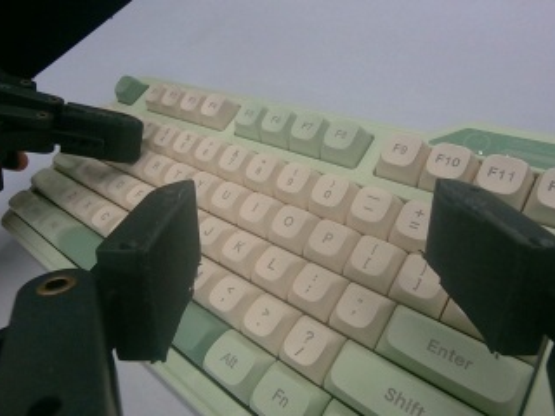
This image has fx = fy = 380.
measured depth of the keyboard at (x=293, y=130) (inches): 7.1
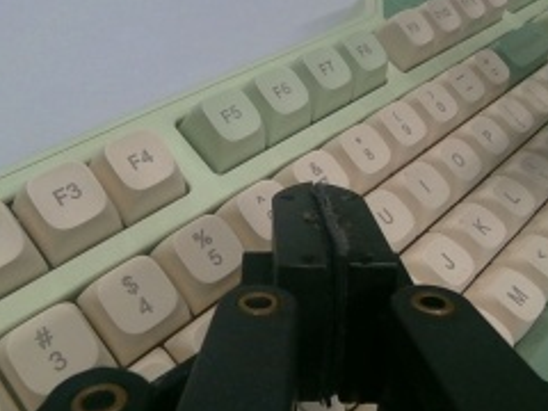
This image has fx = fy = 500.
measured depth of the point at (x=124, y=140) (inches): 4.6
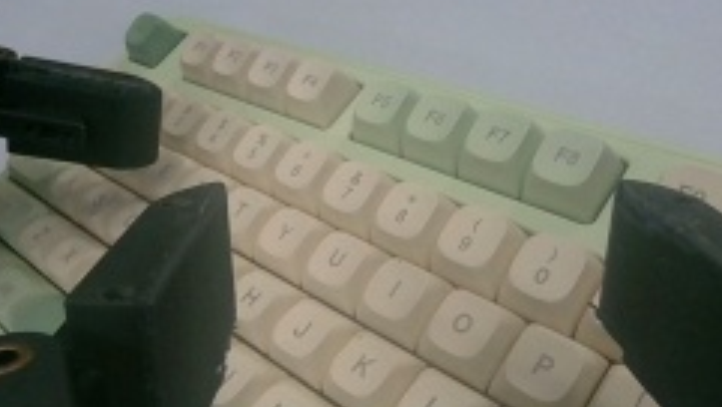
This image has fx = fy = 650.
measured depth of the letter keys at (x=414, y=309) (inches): 5.7
